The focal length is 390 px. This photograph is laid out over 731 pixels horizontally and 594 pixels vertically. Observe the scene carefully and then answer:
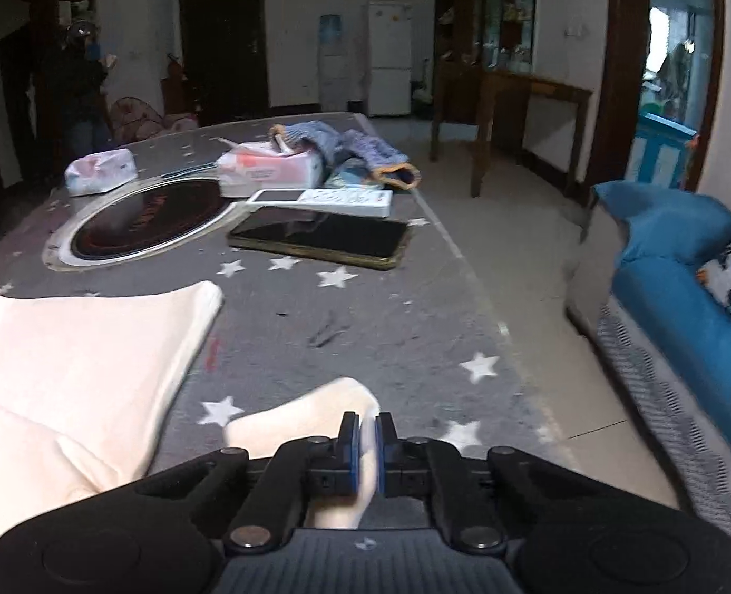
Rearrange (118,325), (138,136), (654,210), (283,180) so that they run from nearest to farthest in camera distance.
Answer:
(118,325) < (283,180) < (654,210) < (138,136)

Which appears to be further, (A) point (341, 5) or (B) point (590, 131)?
(A) point (341, 5)

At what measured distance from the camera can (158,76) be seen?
3238 millimetres

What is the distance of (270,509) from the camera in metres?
0.06

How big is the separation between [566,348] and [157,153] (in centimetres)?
131.4

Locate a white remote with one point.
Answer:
(324, 201)

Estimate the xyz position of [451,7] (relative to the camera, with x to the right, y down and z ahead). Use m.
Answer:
(0.970, -3.324, 3.492)

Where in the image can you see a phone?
(320, 239)

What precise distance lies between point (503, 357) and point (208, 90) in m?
4.83

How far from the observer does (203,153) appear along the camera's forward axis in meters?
0.67

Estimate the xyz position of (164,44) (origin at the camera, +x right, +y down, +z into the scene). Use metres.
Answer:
(-2.177, -2.834, 3.226)

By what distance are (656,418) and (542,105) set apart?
2439mm

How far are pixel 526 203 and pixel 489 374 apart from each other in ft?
7.43

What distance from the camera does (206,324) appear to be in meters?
0.25

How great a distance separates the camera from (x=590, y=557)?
1.66 inches

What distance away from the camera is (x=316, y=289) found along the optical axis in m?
0.30

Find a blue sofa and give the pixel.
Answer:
[708,300]

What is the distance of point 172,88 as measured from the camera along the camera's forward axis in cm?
340.0

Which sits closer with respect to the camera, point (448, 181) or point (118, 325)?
point (118, 325)

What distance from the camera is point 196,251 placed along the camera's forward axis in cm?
35.3
